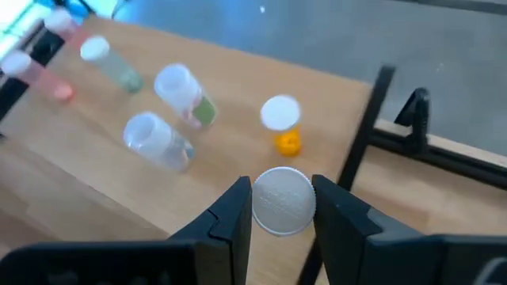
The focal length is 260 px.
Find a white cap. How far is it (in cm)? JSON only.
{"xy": [282, 188], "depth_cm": 10.1}
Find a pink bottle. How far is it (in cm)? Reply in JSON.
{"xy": [20, 66], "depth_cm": 25.4}
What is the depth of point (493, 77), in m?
1.162
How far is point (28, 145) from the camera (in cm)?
29.3
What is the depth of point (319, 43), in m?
1.441
